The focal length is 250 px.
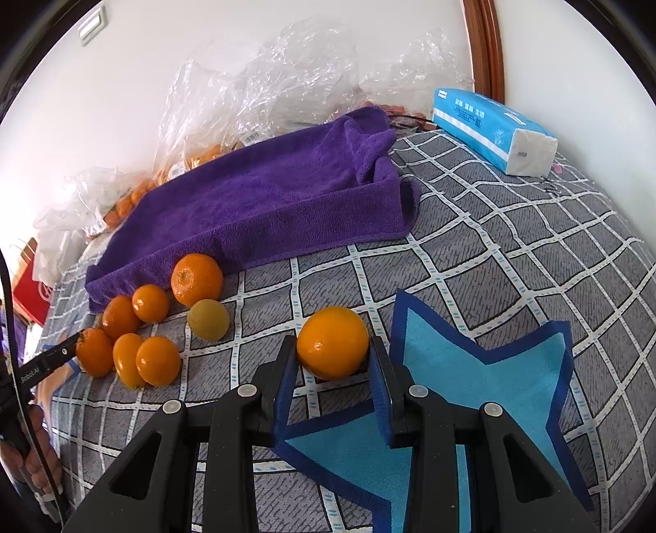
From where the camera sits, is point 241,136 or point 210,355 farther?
point 241,136

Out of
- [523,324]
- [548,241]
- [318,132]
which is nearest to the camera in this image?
[523,324]

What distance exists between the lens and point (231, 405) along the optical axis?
0.07 meters

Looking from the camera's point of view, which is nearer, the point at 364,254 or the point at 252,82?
the point at 364,254

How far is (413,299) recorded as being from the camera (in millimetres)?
137

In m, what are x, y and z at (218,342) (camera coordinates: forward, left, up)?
(0.147, 0.073, -0.040)

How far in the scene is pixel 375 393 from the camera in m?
0.09

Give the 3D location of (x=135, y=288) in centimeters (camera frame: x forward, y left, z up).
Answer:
(17.7, 17.8, -0.8)

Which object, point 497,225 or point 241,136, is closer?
point 497,225

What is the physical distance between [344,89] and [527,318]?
349mm

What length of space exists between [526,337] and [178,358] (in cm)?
20.2

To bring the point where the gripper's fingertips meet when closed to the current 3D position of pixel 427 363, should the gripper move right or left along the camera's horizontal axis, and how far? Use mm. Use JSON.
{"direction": "right", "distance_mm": 44}

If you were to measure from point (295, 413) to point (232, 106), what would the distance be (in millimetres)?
452

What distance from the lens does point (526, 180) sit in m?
0.19

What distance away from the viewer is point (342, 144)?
270 mm

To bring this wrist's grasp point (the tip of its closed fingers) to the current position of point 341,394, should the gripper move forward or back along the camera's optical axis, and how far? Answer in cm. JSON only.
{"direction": "back", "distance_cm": 1.8}

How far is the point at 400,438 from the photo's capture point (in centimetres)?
6.1

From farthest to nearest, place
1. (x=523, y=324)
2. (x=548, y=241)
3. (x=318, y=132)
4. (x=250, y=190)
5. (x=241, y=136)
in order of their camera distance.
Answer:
(x=241, y=136) → (x=318, y=132) → (x=250, y=190) → (x=548, y=241) → (x=523, y=324)

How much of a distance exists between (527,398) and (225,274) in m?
0.21

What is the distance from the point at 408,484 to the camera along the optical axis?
7.5 centimetres

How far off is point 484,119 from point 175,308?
0.34 meters

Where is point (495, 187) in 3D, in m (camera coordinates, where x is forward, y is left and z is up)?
(0.179, -0.143, 0.081)

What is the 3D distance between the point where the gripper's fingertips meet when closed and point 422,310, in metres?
0.05

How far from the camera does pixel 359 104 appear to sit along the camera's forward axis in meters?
0.32

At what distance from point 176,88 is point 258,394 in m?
0.48

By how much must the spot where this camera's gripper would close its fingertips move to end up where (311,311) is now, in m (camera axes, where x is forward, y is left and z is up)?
(0.016, 0.013, 0.018)

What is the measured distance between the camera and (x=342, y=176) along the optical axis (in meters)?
0.23
